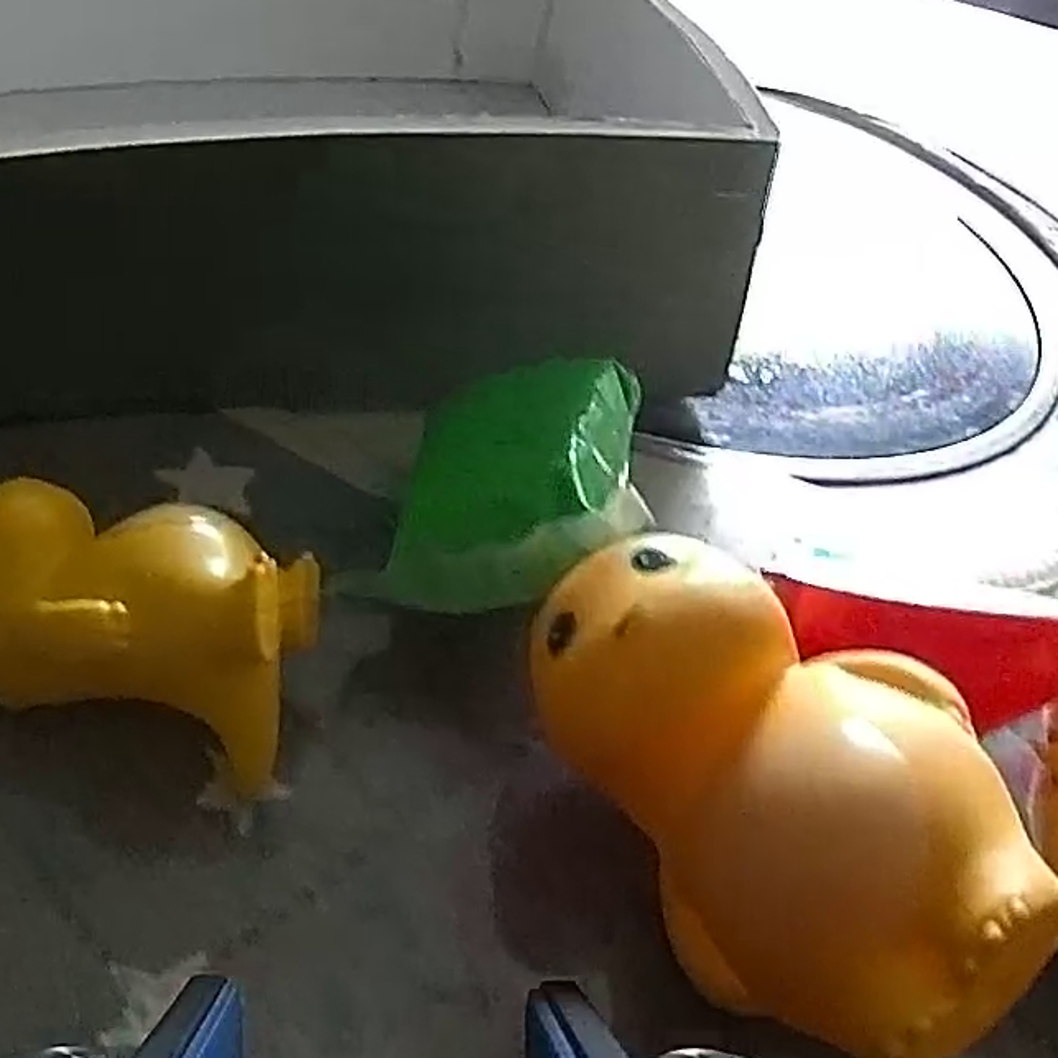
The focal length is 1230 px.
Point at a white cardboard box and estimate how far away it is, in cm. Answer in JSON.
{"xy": [382, 152], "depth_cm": 21.7}
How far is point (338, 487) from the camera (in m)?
0.252
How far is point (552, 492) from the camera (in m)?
0.204
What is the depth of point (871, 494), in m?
0.269
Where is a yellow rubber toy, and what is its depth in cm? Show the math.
Position in the image: (35, 604)
Opposite edges: (78, 700), (151, 508)
Span in pixels = √((151 - 78)² + (700 - 508)²) = 205 px
True span ≈ 3.2 cm
Distance = focal length · true span / span in pixels = 1230 · 3.2 / 205 = 19.2 cm
